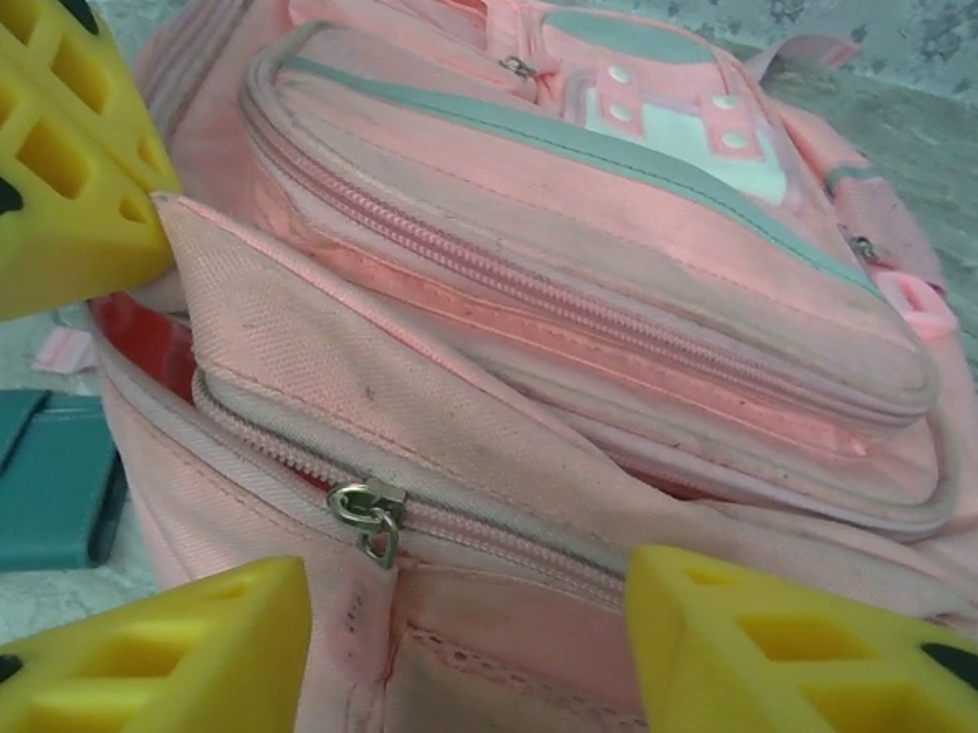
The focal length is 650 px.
how far do I still have to push forward to be even with the bag at pixel [543, 301]
Measure in meters.
Answer: 0.069
how far do I still have to push forward to be even with the teal wallet
Measure in meters.
Answer: 0.148
How much left-right adjustment before the fingers are lined up with the teal wallet, in meters? Positive means right.
Answer: -0.181
